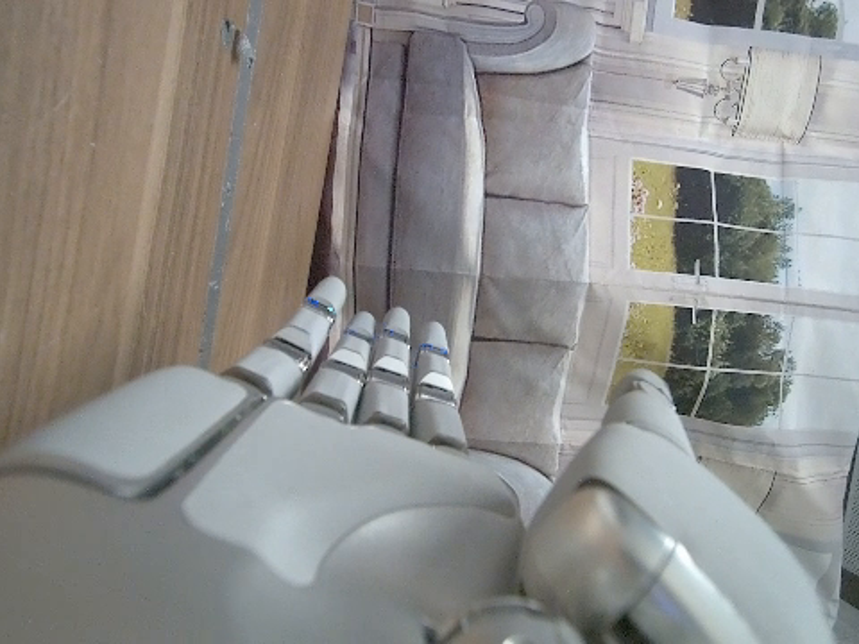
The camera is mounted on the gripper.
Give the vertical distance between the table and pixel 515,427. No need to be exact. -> 12 inches
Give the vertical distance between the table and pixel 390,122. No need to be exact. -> 3 inches
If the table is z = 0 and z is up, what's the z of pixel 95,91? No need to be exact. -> 0 inches
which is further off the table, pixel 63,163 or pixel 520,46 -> Pixel 520,46
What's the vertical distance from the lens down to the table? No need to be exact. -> 5 inches
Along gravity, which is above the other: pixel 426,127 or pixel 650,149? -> Pixel 650,149
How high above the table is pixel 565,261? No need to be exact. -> 13 inches
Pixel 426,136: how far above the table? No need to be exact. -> 5 inches
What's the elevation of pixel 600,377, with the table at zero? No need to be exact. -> 17 inches
